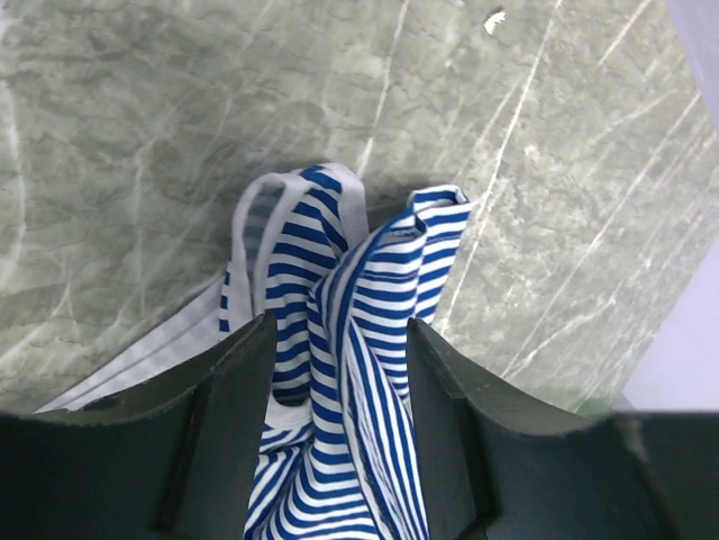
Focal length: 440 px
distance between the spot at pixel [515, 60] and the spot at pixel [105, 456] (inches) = 10
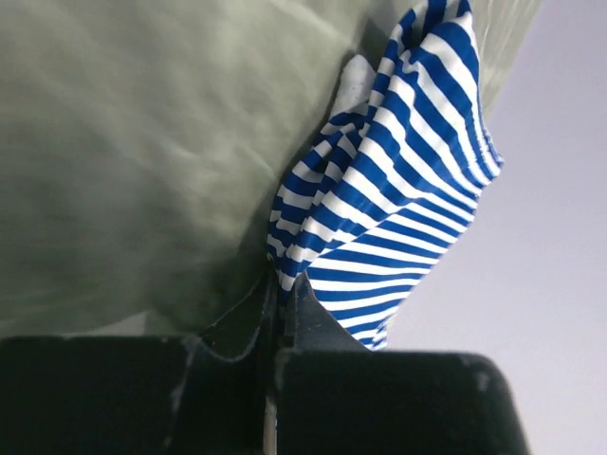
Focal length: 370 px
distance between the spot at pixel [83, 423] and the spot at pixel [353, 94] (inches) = 4
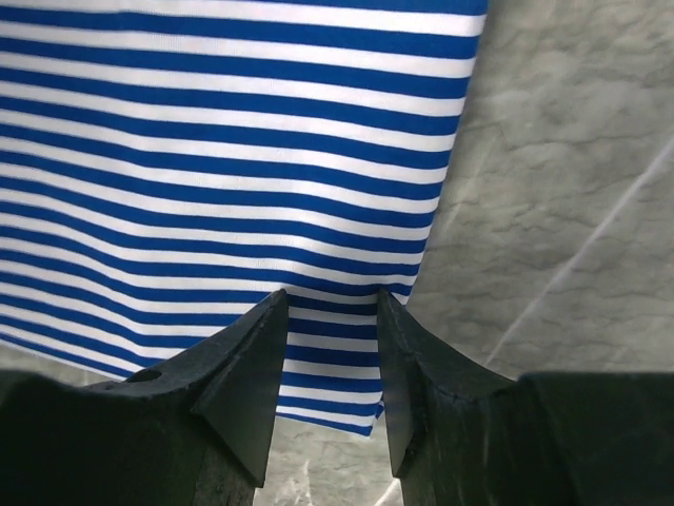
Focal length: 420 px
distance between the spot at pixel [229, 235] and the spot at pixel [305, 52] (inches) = 3
